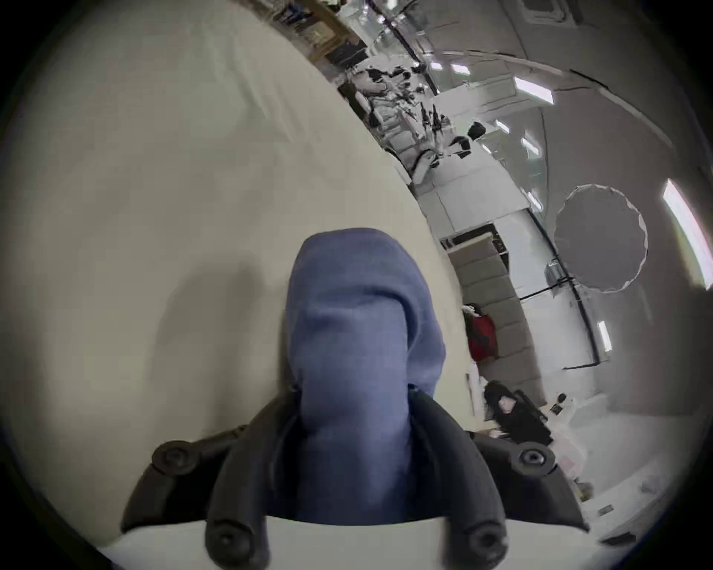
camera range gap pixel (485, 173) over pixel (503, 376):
70 inches
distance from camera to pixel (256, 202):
6 inches
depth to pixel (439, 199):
120 inches
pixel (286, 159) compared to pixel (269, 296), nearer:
pixel (269, 296)
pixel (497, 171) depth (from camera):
99 inches
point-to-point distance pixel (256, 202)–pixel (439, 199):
137 inches
